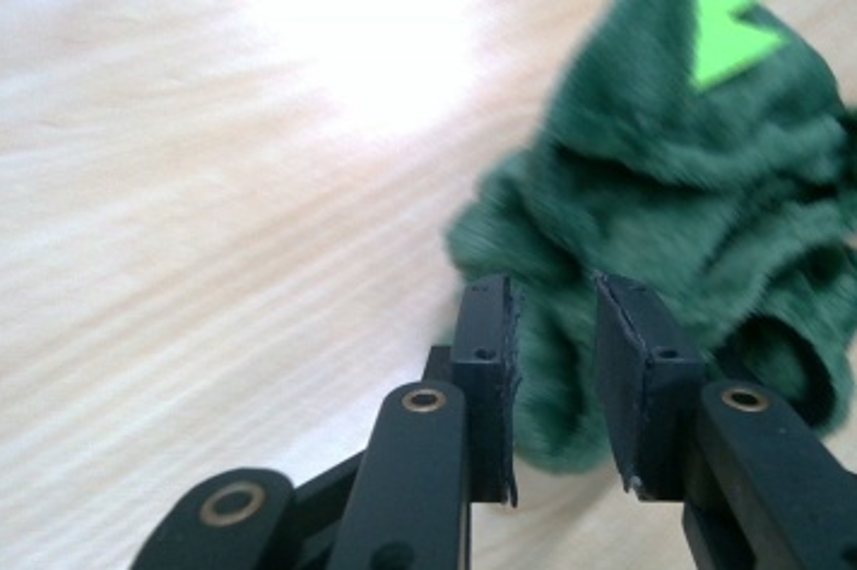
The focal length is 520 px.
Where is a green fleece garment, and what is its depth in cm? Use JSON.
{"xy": [689, 188], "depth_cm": 14.7}
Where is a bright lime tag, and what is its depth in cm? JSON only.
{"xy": [735, 44], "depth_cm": 13.8}
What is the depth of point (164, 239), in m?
0.195
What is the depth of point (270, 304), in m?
0.187
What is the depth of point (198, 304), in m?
0.184
